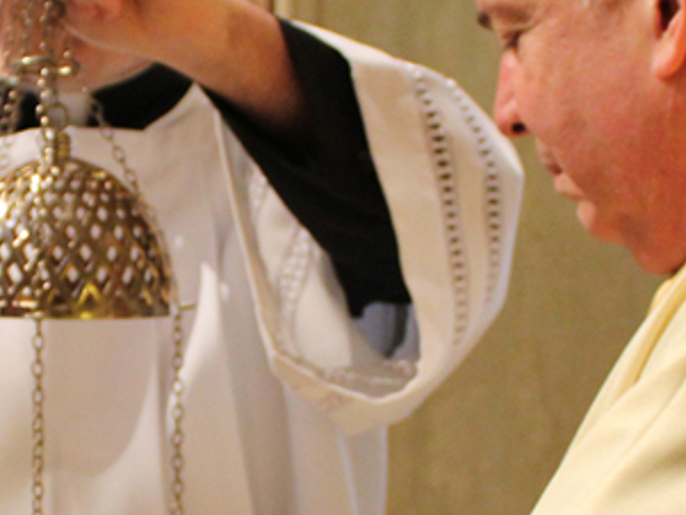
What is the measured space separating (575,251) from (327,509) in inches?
48.9

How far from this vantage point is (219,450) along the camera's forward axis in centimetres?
218

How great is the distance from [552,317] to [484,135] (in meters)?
1.20

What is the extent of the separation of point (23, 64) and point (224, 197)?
48 centimetres

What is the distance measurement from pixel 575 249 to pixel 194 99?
45.4 inches

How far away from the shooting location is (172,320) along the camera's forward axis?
221cm

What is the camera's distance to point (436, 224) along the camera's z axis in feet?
6.80

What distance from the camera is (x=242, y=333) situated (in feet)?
7.31

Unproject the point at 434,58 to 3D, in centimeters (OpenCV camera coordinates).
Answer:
(14, -31, 319)

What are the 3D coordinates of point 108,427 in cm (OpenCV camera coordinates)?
(-26, 19, 221)

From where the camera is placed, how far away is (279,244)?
219 cm

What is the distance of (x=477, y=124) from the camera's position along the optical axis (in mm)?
2168

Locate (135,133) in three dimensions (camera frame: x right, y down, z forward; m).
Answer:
(-0.25, -0.15, 2.33)

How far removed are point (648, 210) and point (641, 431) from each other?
292 millimetres

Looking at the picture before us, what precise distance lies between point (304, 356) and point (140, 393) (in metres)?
0.21

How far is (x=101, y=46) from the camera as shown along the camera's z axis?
2.07m

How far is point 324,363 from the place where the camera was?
212 centimetres

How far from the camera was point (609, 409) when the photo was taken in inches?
53.1
